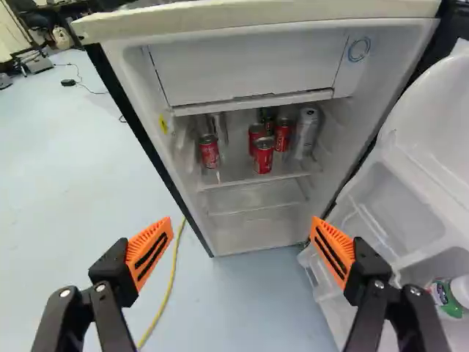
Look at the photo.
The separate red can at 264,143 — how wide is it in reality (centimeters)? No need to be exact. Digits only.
5

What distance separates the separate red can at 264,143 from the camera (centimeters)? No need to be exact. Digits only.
50

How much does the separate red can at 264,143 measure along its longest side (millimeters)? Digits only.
109

